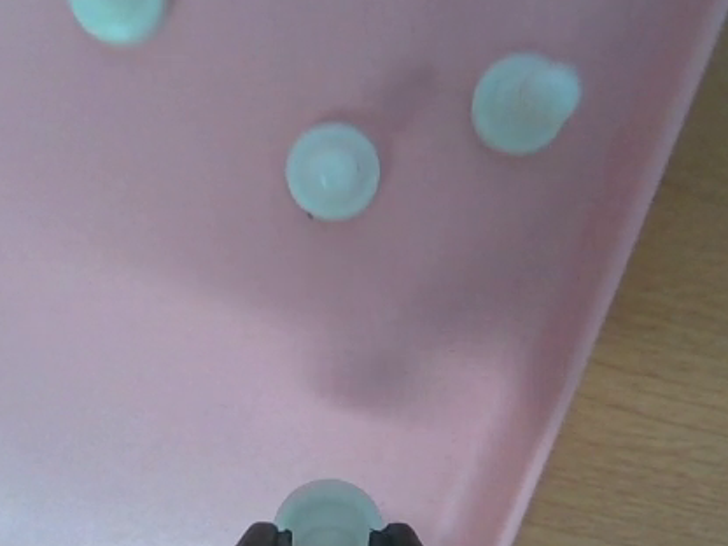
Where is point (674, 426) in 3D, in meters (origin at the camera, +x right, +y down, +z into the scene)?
(0.060, 0.030, 0.134)

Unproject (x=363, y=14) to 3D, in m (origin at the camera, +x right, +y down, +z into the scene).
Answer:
(0.000, -0.043, 0.119)

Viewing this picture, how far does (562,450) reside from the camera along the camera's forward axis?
134 millimetres

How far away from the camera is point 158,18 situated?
115 millimetres

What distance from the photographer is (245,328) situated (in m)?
0.126

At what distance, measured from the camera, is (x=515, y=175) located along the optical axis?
0.406 ft

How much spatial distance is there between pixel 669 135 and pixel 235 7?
74mm

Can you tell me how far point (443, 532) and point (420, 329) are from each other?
1.63 inches

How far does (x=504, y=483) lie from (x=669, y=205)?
59 millimetres

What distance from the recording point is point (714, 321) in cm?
13.1

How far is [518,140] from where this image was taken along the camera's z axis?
119 millimetres

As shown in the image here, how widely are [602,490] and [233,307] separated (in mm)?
81

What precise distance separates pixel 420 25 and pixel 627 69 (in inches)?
1.42

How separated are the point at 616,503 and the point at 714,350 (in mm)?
35

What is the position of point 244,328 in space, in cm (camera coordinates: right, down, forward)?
(-2.2, 1.0, 12.6)

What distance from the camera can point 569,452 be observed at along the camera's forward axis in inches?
5.28

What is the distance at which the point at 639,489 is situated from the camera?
13.6 cm

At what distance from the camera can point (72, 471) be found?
0.423 feet
